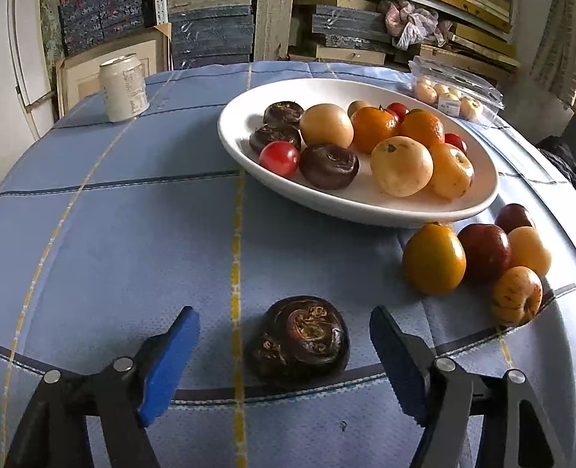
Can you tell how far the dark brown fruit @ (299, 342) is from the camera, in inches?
Approximately 4.1 inches
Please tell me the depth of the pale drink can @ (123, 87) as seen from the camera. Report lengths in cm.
Approximately 26.4 centimeters
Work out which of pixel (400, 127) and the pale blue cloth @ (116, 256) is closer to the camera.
The pale blue cloth @ (116, 256)
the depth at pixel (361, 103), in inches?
Approximately 10.1 inches
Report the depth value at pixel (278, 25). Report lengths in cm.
Approximately 99.4 centimeters
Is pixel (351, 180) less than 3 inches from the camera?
No
